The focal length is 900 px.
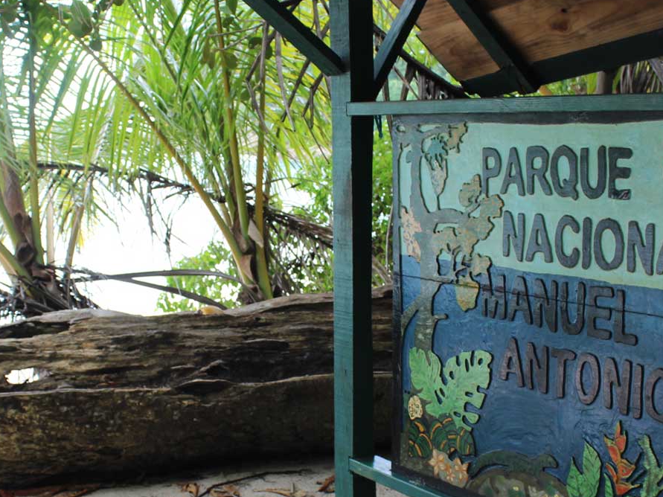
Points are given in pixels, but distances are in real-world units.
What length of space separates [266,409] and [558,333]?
2.16 metres

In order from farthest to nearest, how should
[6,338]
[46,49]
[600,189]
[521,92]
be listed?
[46,49], [6,338], [521,92], [600,189]

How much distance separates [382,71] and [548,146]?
76 cm

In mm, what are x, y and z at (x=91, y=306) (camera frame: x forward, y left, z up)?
(6194, 1696, -406)

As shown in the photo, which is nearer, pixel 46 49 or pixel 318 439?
pixel 318 439

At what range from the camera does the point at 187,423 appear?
13.8 feet

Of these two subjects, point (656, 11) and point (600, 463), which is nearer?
point (600, 463)

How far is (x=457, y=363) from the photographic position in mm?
2771

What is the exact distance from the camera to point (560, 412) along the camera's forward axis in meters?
2.51

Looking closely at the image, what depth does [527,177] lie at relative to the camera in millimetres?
2554

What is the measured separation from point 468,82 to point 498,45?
308 millimetres

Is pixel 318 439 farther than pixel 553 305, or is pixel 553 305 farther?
pixel 318 439

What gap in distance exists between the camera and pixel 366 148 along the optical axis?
10.2 ft

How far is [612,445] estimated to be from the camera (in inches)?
94.3

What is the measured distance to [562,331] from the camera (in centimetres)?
249

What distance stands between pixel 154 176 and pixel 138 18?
5.19 ft

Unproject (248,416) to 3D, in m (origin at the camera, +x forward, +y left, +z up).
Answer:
(4.33, 0.41, -0.82)

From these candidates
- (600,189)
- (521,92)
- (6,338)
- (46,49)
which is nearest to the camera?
(600,189)

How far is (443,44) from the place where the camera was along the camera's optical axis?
354 cm

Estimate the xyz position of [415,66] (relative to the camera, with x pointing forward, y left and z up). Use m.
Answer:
(3.62, -0.32, 0.71)

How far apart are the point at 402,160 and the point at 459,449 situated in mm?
920

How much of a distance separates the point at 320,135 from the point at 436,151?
448 cm

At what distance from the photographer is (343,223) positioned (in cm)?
312
